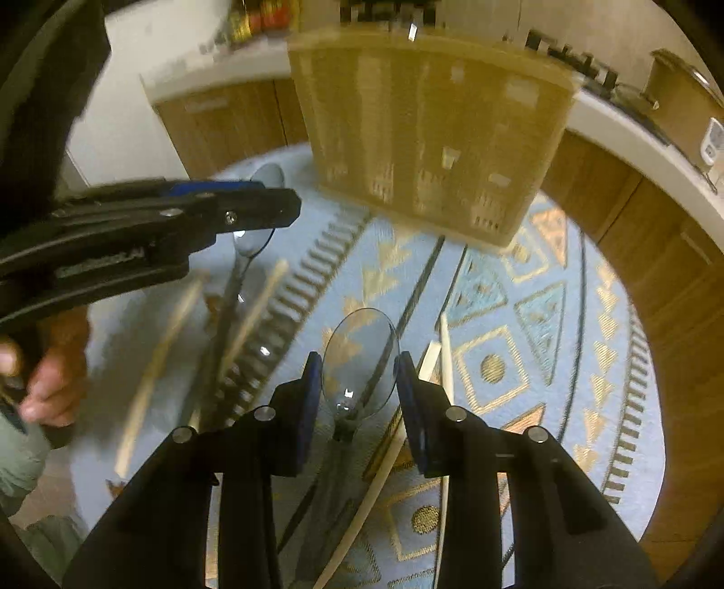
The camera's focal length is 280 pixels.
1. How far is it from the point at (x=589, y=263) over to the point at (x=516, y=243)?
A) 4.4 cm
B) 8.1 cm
B) 8.1 cm
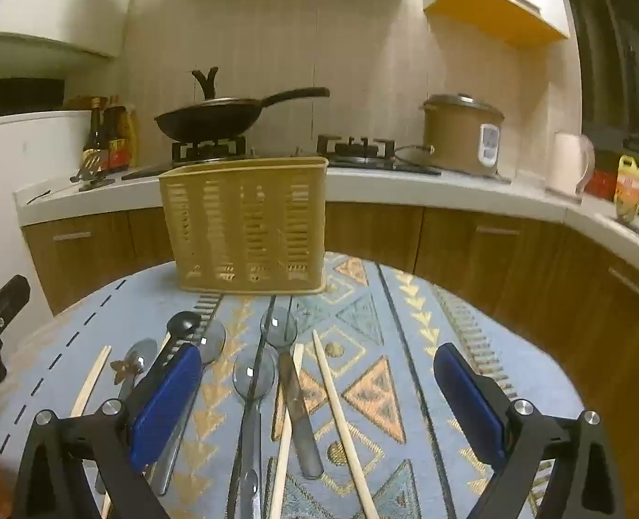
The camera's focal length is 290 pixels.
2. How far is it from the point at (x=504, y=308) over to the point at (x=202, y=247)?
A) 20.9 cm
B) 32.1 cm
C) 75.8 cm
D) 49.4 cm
C) 75.8 cm
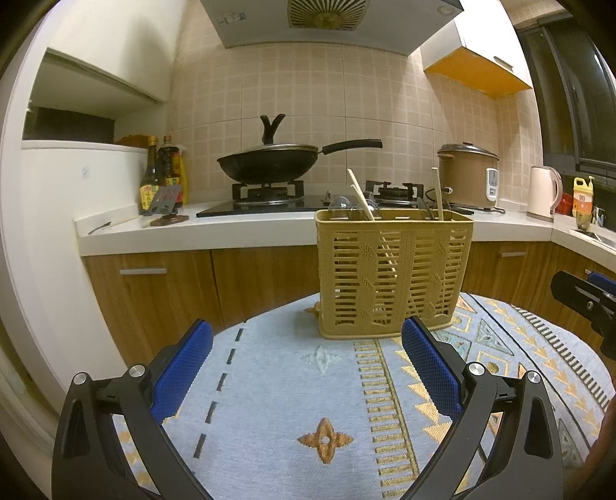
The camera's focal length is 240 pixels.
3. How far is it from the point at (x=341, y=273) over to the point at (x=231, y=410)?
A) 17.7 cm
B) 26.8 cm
A) 17.7 cm
